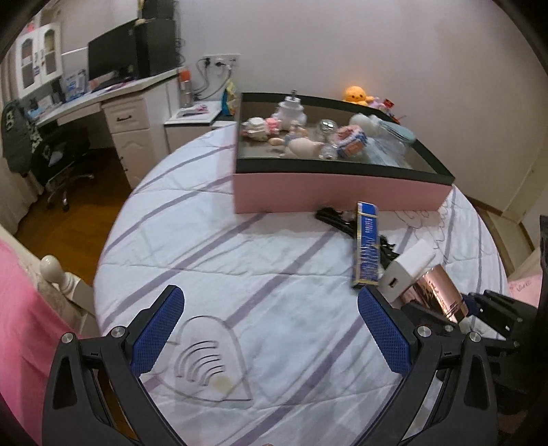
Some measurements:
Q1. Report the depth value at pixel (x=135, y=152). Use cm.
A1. 99.9 cm

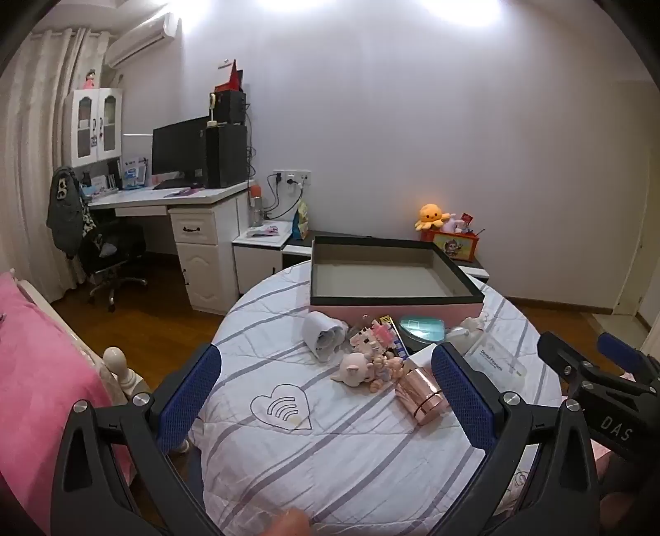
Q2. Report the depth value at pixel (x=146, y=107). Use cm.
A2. 140.4 cm

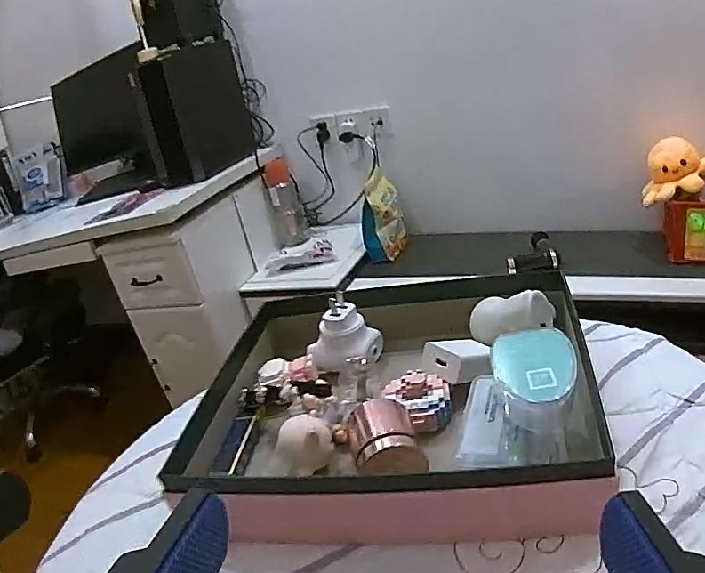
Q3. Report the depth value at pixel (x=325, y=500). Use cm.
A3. 29.6 cm

